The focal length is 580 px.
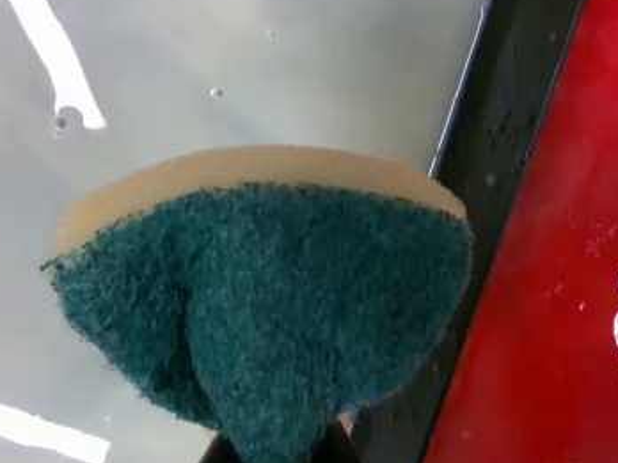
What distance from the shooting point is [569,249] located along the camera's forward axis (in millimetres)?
173

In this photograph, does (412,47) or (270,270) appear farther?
(412,47)

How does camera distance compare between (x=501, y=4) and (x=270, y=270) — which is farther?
(x=501, y=4)

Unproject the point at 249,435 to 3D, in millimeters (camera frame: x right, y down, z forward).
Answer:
(-8, 27, 75)

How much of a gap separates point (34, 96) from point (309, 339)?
0.124 meters

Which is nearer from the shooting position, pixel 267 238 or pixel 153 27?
pixel 267 238

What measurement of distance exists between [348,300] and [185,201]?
0.082 ft

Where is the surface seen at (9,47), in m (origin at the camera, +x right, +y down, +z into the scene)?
(-0.083, -0.051, 0.155)

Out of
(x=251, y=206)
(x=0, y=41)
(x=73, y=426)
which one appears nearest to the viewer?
(x=251, y=206)

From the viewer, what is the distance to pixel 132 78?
159 mm

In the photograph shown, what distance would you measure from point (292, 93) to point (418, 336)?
9.8 centimetres

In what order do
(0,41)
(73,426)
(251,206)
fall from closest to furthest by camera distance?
(251,206)
(0,41)
(73,426)

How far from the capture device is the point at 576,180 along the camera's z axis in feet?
0.557

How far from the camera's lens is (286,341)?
75 mm

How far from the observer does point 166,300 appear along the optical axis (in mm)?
75

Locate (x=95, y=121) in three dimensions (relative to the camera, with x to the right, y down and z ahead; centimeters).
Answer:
(-6.0, -3.1, 16.0)

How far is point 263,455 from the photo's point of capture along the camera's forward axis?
2.96 inches

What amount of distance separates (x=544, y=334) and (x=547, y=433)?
0.109ft

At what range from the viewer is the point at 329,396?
0.254ft

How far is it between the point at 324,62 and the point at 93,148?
6.9 centimetres

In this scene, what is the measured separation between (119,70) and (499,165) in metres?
0.104

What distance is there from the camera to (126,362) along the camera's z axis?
0.251 feet

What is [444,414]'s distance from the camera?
181mm
